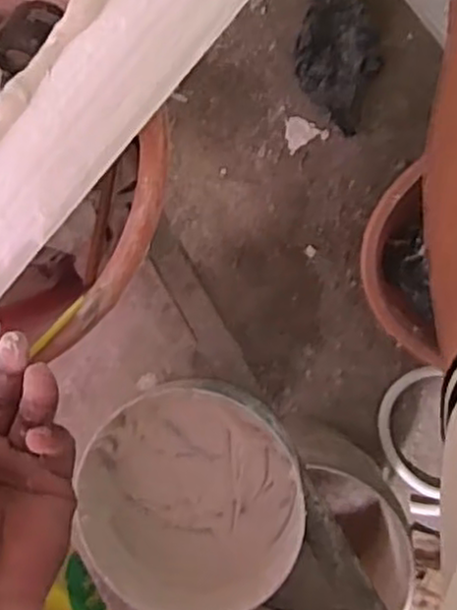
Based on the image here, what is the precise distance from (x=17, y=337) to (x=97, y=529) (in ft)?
0.941

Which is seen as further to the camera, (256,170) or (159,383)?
(256,170)

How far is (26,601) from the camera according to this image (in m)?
0.362

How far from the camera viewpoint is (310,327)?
1399 millimetres

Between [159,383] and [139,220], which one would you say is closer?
[139,220]

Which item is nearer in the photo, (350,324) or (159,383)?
(159,383)

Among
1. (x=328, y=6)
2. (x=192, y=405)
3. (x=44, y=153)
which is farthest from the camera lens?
(x=328, y=6)

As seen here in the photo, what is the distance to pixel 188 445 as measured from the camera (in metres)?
0.610

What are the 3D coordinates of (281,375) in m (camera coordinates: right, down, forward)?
(0.103, 0.135, 1.405)

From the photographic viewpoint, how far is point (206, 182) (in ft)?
4.539

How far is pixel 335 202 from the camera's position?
1.365 m

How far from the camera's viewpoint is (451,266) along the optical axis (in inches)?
15.09

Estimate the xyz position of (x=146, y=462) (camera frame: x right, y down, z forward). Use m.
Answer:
(-0.070, 0.133, 0.609)

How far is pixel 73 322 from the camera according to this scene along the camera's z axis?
0.406m

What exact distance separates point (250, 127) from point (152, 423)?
89.3 cm

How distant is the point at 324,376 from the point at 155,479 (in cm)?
82.2

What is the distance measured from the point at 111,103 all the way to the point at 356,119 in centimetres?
103.5

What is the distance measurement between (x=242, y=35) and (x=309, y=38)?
0.134 metres

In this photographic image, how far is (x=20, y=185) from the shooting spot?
38.0cm

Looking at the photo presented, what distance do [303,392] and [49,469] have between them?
1.036m

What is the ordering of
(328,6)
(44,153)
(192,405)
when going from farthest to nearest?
(328,6), (192,405), (44,153)

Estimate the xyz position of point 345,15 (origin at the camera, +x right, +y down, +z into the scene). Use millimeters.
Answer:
(217, -537, 1281)

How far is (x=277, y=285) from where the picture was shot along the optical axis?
4.583 feet
